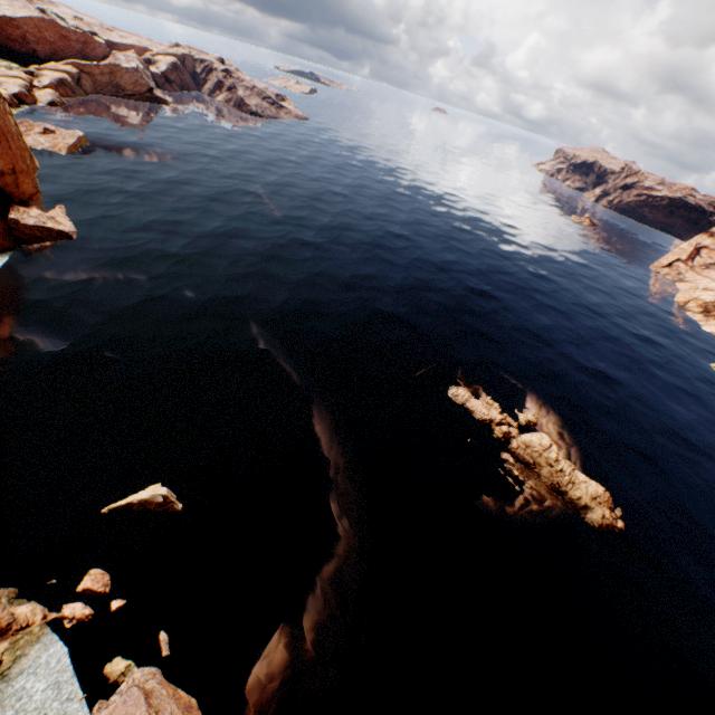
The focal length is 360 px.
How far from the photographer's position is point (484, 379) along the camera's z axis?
40094 mm

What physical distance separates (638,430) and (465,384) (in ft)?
66.6

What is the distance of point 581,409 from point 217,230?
52624mm

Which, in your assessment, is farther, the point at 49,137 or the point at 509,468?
the point at 49,137

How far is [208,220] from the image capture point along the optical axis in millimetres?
53312

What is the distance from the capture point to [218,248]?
157 ft

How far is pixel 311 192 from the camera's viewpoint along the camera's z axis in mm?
73438

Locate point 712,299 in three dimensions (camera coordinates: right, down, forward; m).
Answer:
(69.58, -11.29, 70.12)

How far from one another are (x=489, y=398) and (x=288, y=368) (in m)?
20.6

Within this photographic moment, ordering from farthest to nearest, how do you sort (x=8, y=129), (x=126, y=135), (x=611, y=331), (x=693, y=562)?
1. (x=126, y=135)
2. (x=611, y=331)
3. (x=8, y=129)
4. (x=693, y=562)

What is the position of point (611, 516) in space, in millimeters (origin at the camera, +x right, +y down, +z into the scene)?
(20839, 13053, 29312)

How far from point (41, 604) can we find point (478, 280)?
6100cm

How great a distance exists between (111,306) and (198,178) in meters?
41.2

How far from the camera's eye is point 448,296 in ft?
174

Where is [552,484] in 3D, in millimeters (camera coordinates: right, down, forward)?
(16615, 10807, 30469)

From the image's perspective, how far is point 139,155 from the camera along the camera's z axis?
218 ft

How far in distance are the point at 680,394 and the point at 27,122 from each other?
359ft

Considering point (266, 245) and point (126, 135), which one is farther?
point (126, 135)

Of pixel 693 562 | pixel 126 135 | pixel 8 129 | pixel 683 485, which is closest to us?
pixel 693 562

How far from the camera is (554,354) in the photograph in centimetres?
4778

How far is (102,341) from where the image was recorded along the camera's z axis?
31250 mm

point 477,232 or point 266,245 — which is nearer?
point 266,245

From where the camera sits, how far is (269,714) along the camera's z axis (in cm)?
1681
